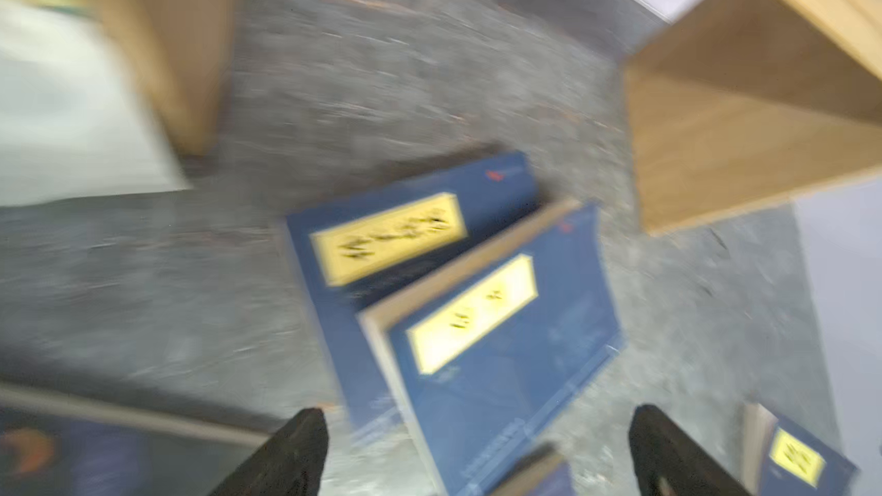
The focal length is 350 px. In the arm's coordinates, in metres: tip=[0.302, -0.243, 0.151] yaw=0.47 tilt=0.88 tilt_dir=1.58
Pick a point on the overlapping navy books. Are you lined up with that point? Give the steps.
Overlapping navy books: at (505, 350)
Spot straight below the gripper: (364, 387)
Error right in the image: about 0.086 m
Error up in the image: about 0.018 m
Image right, in the arm's axes = (cos(yaw), sin(yaw)) = (cos(0.47), sin(0.47)) = (0.892, 0.453)
Image up, in the arm's axes = (-sin(yaw), cos(yaw)) = (-0.453, 0.892)
Move = error right * image right + error up * image up = 0.086 * (0.892, 0.453) + 0.018 * (-0.453, 0.892) = (0.069, 0.055) m
New position = tip + move = (0.302, -0.243) + (0.069, 0.055) = (0.371, -0.188) m
Length of the move = sqrt(0.069^2 + 0.055^2) = 0.088 m
Lined up (within 0.02 m)? 0.088 >= 0.02, so no
